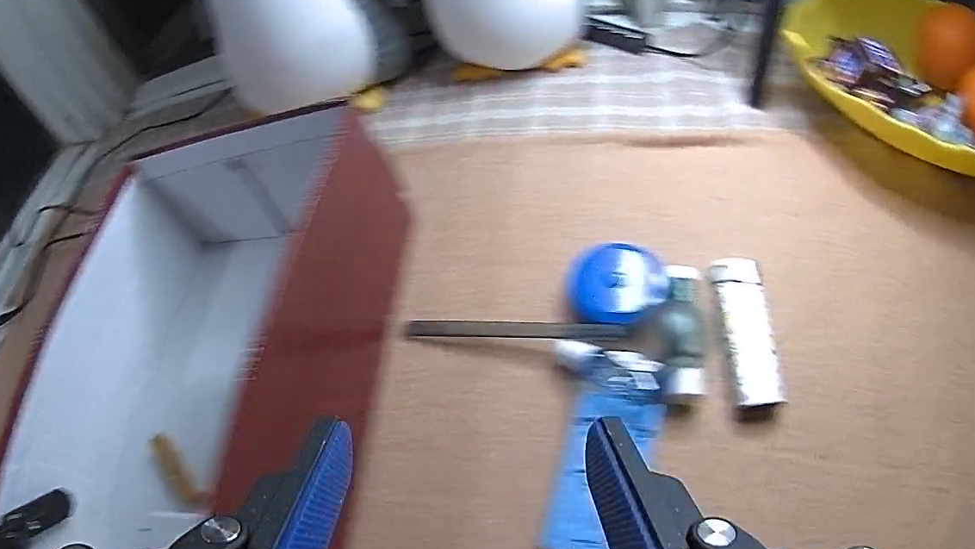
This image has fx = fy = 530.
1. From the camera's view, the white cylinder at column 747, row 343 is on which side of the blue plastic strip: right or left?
right
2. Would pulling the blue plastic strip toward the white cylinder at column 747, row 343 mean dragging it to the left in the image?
no
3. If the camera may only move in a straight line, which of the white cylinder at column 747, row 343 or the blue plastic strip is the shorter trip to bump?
the blue plastic strip
